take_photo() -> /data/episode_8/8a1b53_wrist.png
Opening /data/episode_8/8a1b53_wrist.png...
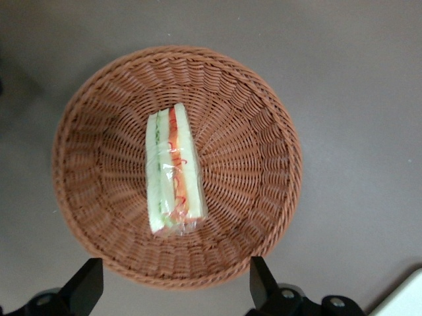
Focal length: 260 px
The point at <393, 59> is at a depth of 33.5 centimetres.
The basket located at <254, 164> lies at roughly 33.9 centimetres from the camera.
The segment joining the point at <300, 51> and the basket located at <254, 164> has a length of 16.1 centimetres.
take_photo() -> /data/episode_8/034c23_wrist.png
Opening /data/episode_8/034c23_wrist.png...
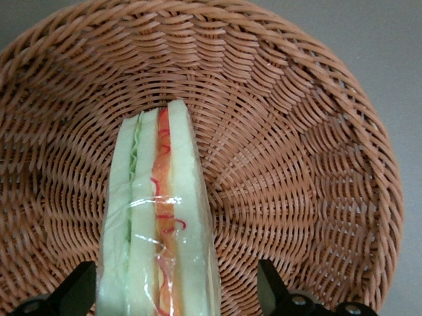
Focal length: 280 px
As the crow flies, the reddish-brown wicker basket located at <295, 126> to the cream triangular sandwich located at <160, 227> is 12.2 centimetres.
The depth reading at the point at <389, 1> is 20.5 centimetres.
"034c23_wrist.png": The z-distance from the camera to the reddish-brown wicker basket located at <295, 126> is 20.2 centimetres.
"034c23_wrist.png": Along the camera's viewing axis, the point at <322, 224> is 21.1 centimetres out.
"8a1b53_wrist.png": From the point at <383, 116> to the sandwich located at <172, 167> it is 29.5 centimetres.
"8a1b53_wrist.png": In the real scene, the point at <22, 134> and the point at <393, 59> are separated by 50.5 centimetres, point to point.
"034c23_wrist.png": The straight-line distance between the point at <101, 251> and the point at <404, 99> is 23.8 centimetres.
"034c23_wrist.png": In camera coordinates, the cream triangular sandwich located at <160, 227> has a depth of 13.6 centimetres.
